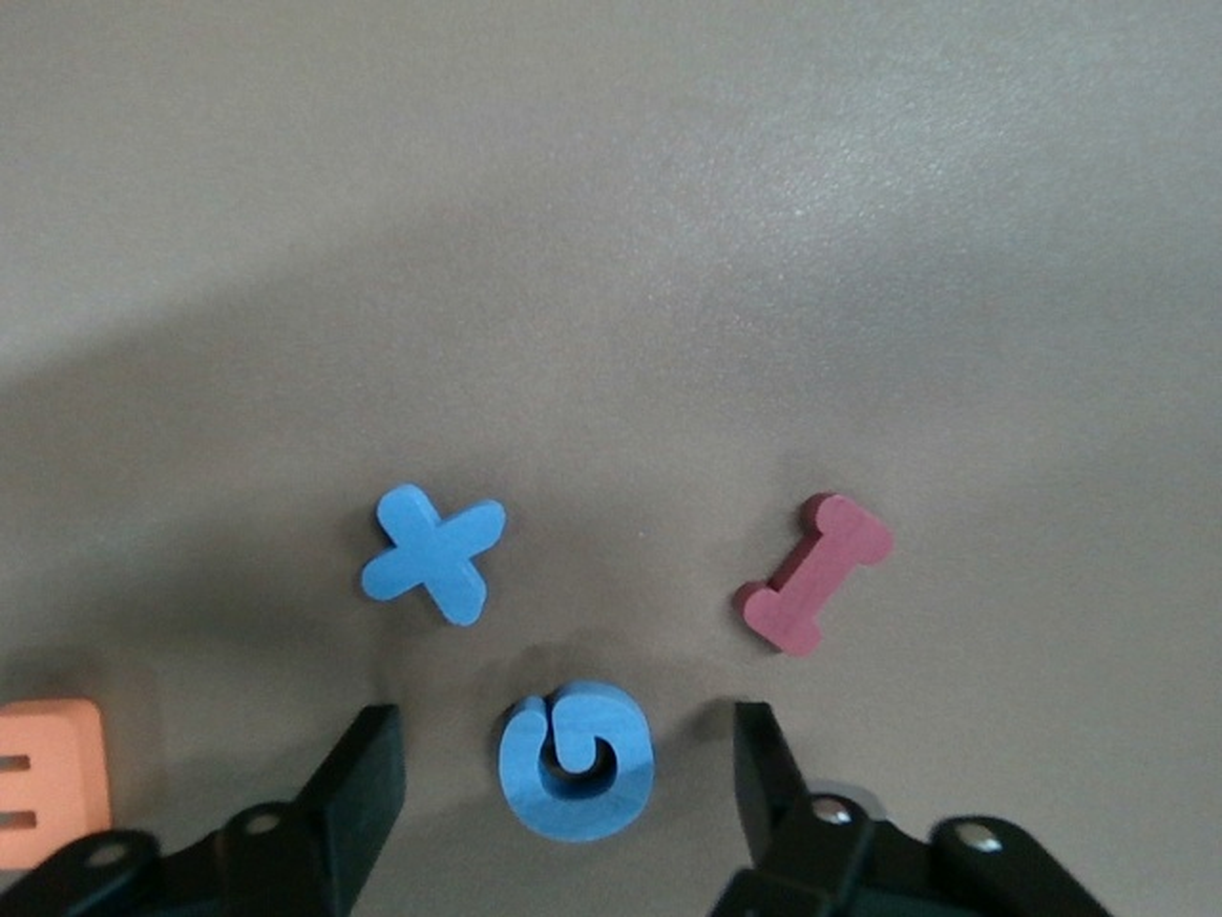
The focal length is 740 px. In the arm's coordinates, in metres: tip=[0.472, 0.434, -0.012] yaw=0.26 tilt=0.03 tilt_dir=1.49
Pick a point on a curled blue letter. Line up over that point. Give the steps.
Curled blue letter: at (577, 759)
Going straight down, the gripper lands at: (566, 730)
Error right in the image: about 0.003 m
Error up in the image: about 0.000 m
Image right, in the arm's axes = (cos(yaw), sin(yaw)) = (cos(0.26), sin(0.26)) = (0.966, 0.257)
Image up, in the arm's axes = (-sin(yaw), cos(yaw)) = (-0.257, 0.966)
Move = error right * image right + error up * image up = 0.003 * (0.966, 0.257) + 0.000 * (-0.257, 0.966) = (0.003, 0.001) m
New position = tip + move = (0.472, 0.434) + (0.003, 0.001) = (0.475, 0.435) m
Length of the move = sqrt(0.003^2 + 0.001^2) = 0.003 m
Lined up before moving (within 0.02 m)? 0.003 < 0.02, so yes
